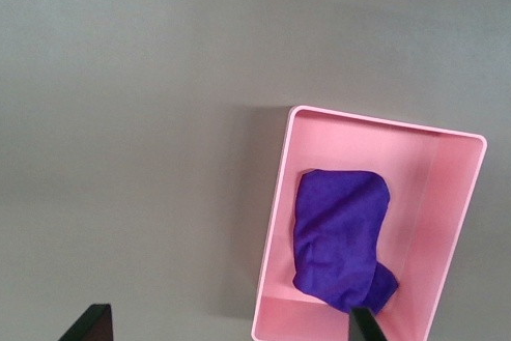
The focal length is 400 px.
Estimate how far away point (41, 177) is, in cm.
57.3
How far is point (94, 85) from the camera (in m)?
0.544
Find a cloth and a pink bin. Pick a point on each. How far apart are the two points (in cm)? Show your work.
Cloth: at (340, 204), depth ≈ 58.1 cm
Pink bin: at (428, 165), depth ≈ 58.9 cm
Gap across the image ≈ 14.4 cm
Depth gap = 58.9 - 58.1 = 0.8 cm
Straight-line distance = √(gap across the image² + depth gap²) = √(14.4² + 0.8²) = 14.4 cm
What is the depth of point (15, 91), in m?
0.542
